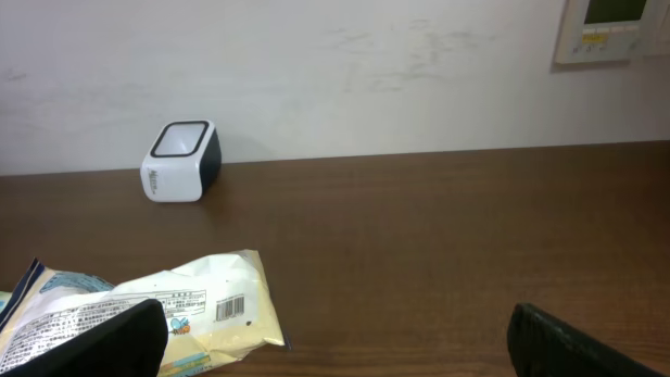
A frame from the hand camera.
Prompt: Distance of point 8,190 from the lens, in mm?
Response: ~596 millimetres

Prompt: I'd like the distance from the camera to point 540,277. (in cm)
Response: ~34.3 centimetres

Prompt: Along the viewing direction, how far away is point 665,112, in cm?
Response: ~59.7 centimetres

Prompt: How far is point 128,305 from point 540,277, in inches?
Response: ~14.1 inches

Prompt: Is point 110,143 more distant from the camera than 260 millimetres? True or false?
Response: true

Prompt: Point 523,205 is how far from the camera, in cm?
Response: ~46.0 centimetres

